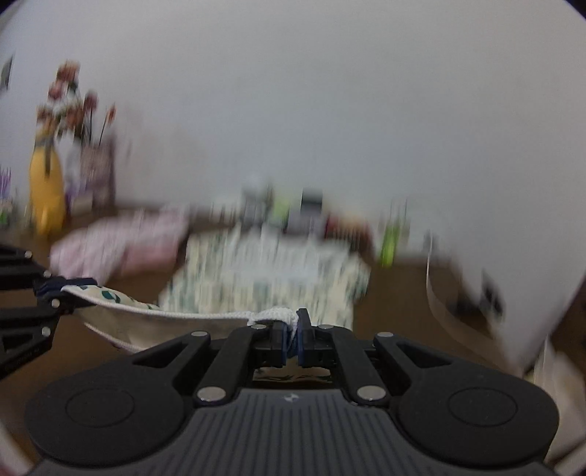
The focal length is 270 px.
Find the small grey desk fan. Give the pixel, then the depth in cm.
I don't see a small grey desk fan.
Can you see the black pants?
Nope.
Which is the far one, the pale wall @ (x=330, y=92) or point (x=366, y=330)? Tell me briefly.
Probably the pale wall @ (x=330, y=92).
